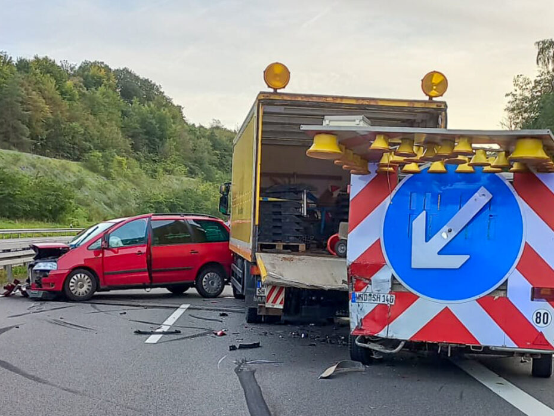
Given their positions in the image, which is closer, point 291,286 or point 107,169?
point 291,286

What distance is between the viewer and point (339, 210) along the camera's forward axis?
39.0ft

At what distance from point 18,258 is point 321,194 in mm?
7522

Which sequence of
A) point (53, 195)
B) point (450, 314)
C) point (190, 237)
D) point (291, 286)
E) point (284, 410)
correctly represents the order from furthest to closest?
1. point (53, 195)
2. point (190, 237)
3. point (291, 286)
4. point (450, 314)
5. point (284, 410)

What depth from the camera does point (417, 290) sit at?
6.75 m

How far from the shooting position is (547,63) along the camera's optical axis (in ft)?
145

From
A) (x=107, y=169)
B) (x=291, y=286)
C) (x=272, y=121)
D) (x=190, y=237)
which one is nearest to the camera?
(x=291, y=286)

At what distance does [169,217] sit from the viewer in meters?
14.0

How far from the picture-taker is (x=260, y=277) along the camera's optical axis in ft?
30.1

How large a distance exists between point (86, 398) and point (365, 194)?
10.7 ft

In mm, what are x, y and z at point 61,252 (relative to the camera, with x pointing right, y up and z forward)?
(-4068, -832, 13121)

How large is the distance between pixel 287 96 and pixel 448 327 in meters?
4.19

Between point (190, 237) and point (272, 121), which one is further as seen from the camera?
point (190, 237)

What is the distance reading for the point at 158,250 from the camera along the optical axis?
13539 mm

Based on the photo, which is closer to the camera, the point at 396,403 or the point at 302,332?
the point at 396,403

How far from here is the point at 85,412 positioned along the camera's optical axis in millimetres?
5403

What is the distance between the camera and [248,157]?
1066 cm

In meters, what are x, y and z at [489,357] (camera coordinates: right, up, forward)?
(2.32, -1.63, 7.55)

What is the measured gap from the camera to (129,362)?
7.43 meters

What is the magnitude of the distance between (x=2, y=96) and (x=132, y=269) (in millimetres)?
68097

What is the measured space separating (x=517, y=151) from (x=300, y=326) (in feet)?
17.7

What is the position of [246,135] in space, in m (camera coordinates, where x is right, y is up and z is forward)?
(-0.49, 1.17, 11.28)

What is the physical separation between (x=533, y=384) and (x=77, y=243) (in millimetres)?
9183
